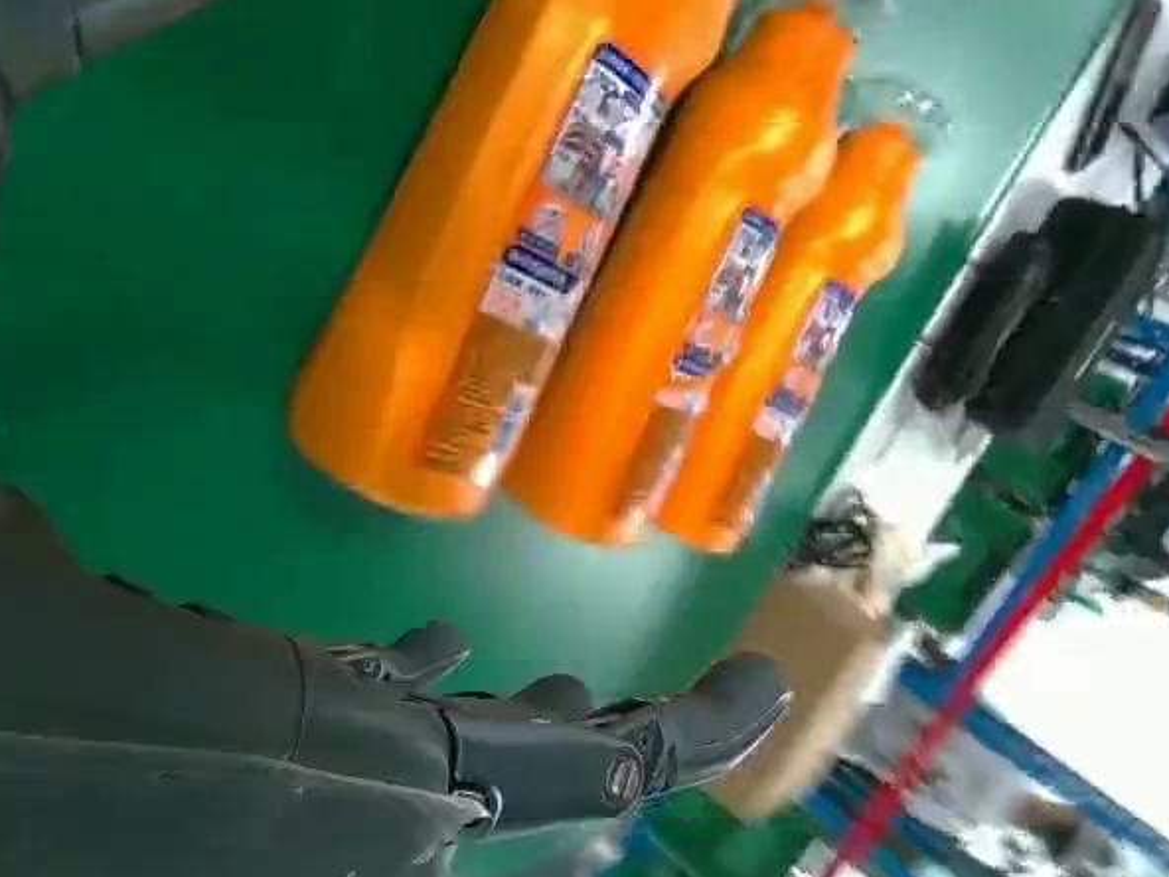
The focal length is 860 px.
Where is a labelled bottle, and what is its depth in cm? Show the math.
Pixel: (844, 241)
Opposite edges: (681, 540), (923, 99)
Size in the image = √((923 − 681)² + (540 − 99)²) = 503 px
Physical size ≈ 28.5 cm
Distance from the camera = focal length × physical size / size in the image = 860 × 28.5 / 503 = 48.7 cm
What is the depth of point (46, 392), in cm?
26.7
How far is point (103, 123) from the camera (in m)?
0.24
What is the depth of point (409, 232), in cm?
29.0
